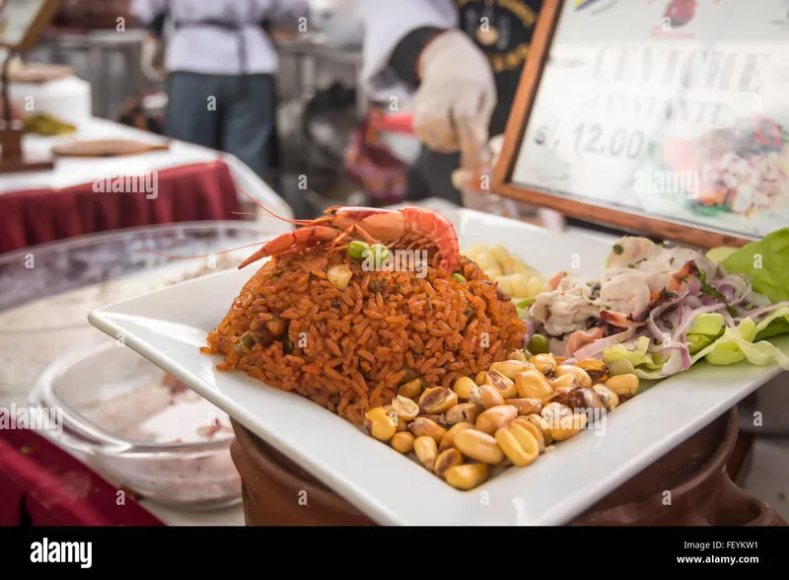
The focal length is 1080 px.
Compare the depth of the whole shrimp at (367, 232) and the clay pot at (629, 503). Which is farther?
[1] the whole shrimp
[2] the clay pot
1
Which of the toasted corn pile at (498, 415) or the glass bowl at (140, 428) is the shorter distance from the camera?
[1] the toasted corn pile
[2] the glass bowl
1
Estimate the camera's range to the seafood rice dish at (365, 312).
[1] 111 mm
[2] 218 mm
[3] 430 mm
3
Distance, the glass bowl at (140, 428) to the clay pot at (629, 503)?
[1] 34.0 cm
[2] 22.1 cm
2
